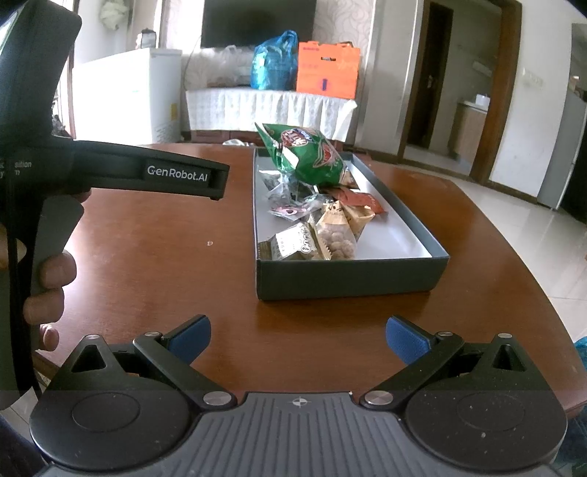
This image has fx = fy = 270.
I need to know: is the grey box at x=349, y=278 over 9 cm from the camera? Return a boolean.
true
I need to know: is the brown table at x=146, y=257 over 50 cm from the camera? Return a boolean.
false
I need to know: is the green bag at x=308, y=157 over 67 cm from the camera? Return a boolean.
false
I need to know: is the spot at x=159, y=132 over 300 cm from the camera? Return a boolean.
false
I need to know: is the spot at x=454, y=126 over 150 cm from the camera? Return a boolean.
true
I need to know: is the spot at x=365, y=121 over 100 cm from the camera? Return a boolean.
true
